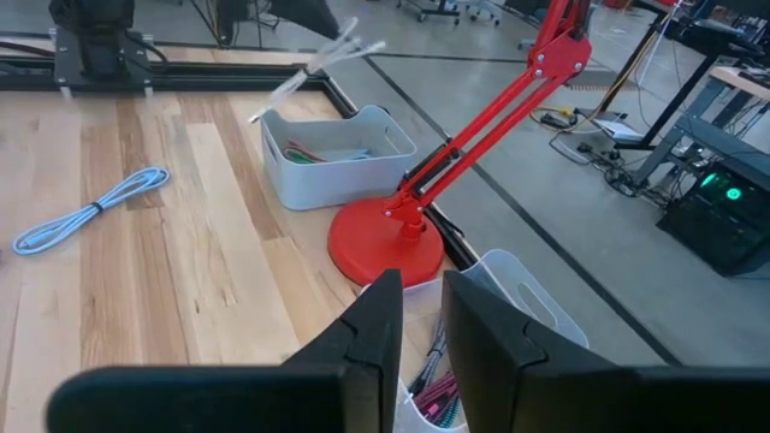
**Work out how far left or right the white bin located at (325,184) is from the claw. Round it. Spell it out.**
Left by nine centimetres

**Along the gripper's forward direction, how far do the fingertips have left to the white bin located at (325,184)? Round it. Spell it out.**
Forty centimetres

